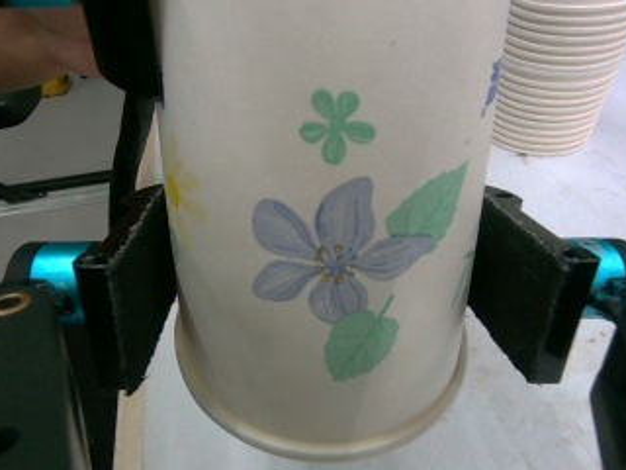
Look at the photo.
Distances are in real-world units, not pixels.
Please determine how far apart the spot at pixel (45,140) and the spot at pixel (247,343) are. A rough figure will do. -> 200 centimetres
Roughly how far is the spot at pixel (143,181) from the spot at pixel (570,308) in the actual scene? A rough figure will do. -> 30 centimetres
Which is more close to camera, the spot at pixel (45,140) or the spot at pixel (143,181)? -> The spot at pixel (143,181)
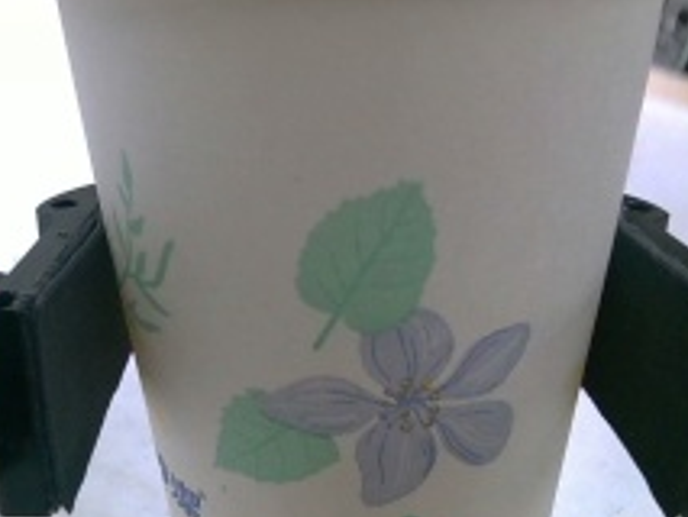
Please determine how far apart the spot at pixel (150,315) and the spot at pixel (8,221) are. A rough figure will do. -> 16 centimetres
Roughly how far is the spot at pixel (153,121) from the spot at pixel (602,224) in the actual scene? A rough figure will do. -> 5 centimetres
